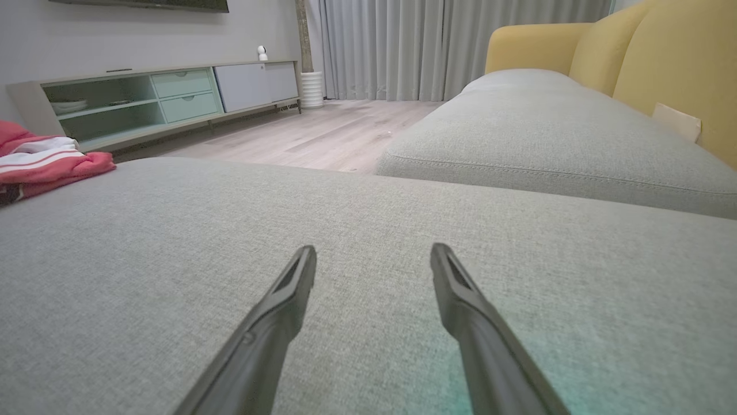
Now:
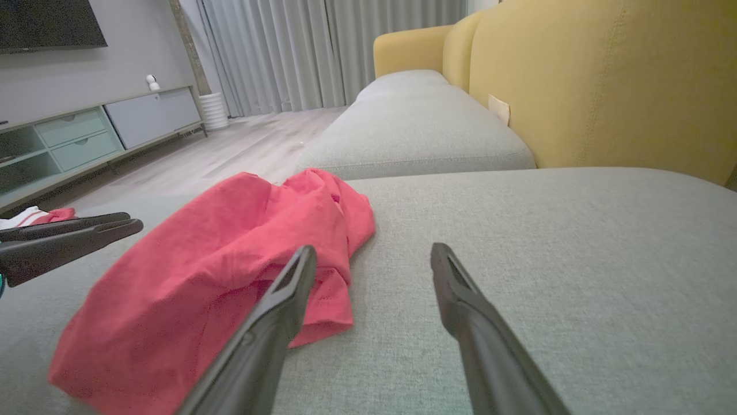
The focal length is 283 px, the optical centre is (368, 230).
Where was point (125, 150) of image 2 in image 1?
[225, 112]
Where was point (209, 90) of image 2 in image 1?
[312, 68]
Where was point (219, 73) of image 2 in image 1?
[324, 53]
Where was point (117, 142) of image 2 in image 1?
[219, 103]
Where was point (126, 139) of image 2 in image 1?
[228, 102]
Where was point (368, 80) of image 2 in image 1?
[475, 77]
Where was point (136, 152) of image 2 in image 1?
[235, 117]
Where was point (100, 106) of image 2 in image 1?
[210, 67]
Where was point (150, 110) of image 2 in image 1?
[254, 79]
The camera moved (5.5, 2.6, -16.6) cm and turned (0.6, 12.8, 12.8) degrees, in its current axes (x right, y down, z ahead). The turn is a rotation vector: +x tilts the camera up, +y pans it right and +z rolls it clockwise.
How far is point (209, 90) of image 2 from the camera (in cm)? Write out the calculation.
Match in image 1: (312, 68)
Lens distortion: small
Without the rotation = (312, 68) rotated by (-0.6, -12.8, -12.8) degrees = (205, 83)
Shift in y = 83 - 90 = -7 px, too small to triangulate
Estimated depth ~ 319.1 cm
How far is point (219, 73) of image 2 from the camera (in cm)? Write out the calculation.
Match in image 1: (324, 53)
Lens distortion: small
Without the rotation = (324, 53) rotated by (-0.6, -12.8, -12.8) degrees = (215, 66)
Shift in y = 66 - 73 = -7 px, too small to triangulate
Estimated depth ~ 357.9 cm
